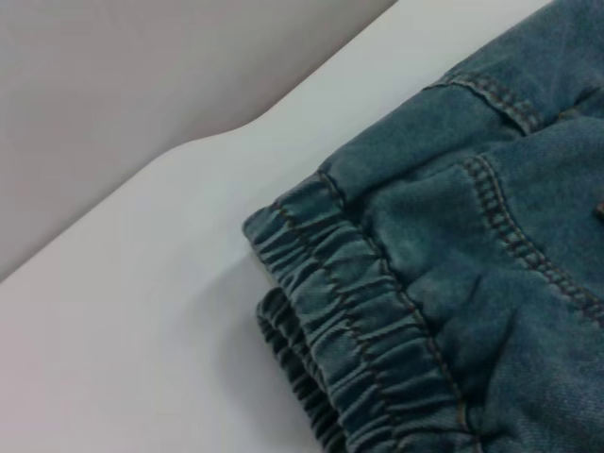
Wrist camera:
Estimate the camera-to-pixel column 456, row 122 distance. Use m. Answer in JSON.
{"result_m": 0.24}
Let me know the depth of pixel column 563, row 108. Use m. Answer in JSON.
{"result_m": 0.26}
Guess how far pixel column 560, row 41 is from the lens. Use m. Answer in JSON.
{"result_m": 0.26}
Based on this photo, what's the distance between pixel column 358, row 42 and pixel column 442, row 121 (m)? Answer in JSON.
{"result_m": 0.11}
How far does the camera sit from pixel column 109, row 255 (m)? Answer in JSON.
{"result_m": 0.29}
